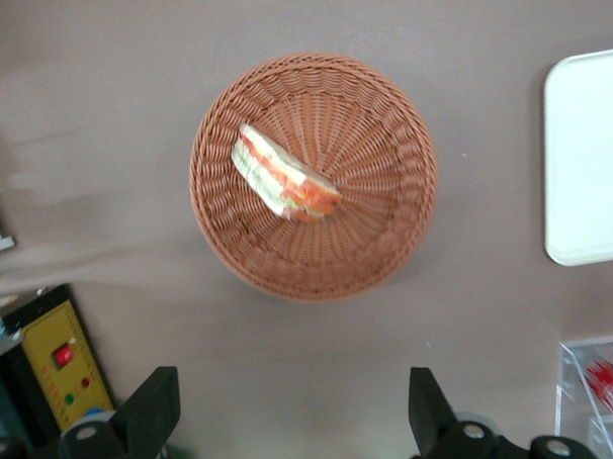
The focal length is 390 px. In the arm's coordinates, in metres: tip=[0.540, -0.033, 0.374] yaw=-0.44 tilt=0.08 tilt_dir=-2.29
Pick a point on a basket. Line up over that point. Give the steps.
Basket: pixel (331, 110)
Going straight down, the gripper lands at: (321, 219)
Gap right in the picture ≈ 0.013 m
Gap up in the picture ≈ 0.137 m
Picture right, in the arm's axes = (cos(yaw), sin(yaw)) = (cos(-0.44), sin(-0.44)) = (0.905, -0.426)
Picture up, in the arm's axes = (-sin(yaw), cos(yaw)) = (0.426, 0.905)
Move = gap right · picture right + gap up · picture up = 0.013 · (0.905, -0.426) + 0.137 · (0.426, 0.905) = (0.070, 0.118) m
New position = tip + move = (0.540, -0.033) + (0.070, 0.118) = (0.610, 0.085) m
Length of the move = √(0.070² + 0.118²) = 0.137 m
Lined up already (within 0.02 m)? 0.137 ≥ 0.02, so no
